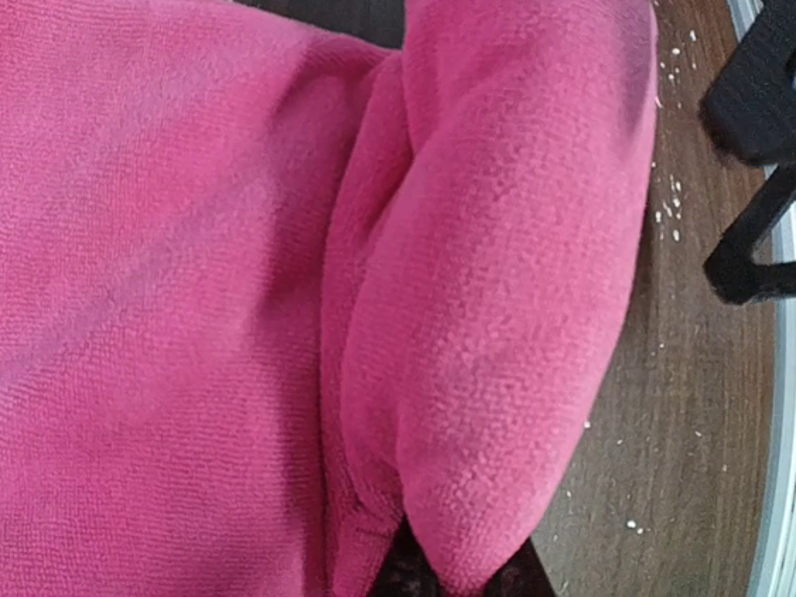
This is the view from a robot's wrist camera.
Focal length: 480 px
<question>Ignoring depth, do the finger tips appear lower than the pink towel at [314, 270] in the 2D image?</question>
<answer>yes</answer>
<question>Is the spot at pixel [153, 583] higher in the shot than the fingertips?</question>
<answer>no</answer>
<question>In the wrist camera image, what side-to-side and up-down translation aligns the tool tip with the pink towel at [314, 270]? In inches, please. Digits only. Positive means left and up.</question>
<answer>[1.2, 1.9]</answer>
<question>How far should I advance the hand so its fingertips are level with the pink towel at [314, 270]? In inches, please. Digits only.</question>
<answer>0.9</answer>
